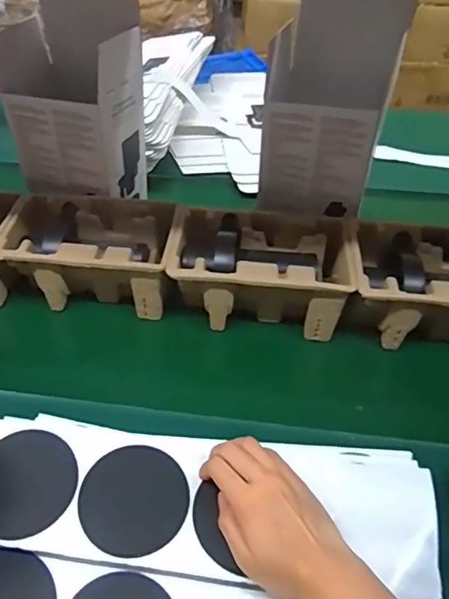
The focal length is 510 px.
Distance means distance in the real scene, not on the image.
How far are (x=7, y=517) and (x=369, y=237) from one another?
52.9 centimetres

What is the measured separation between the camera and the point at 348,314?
2.243ft

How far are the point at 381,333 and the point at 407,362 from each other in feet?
0.151

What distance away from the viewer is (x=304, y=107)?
26.75 inches

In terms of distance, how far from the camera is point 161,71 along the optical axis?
1.037 m

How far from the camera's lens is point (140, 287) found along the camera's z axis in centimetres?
64.8

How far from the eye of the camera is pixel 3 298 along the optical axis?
69.0cm

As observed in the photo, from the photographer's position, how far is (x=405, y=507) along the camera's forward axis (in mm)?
461

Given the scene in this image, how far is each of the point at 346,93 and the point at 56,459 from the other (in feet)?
1.929

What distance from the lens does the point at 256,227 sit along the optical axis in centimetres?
69.8

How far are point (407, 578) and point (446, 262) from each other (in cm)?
39.9

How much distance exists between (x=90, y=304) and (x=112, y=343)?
0.067 m

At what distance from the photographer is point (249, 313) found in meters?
0.697

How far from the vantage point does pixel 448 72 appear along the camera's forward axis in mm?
1740

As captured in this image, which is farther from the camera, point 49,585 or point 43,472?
point 43,472

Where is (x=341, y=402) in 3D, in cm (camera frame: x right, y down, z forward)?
(14.0, 12.4, 63.4)

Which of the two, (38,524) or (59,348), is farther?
(59,348)

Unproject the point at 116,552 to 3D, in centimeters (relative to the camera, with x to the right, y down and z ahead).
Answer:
(-8.9, 20.6, 41.9)

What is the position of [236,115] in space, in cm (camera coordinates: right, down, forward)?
(2.5, -40.8, 112.2)

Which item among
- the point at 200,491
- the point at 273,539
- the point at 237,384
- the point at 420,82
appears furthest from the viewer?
the point at 420,82

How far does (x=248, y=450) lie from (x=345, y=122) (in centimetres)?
45.8

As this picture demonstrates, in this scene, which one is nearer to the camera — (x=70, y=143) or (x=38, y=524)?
(x=38, y=524)

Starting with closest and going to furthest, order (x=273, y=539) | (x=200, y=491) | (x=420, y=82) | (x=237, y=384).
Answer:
1. (x=273, y=539)
2. (x=200, y=491)
3. (x=237, y=384)
4. (x=420, y=82)
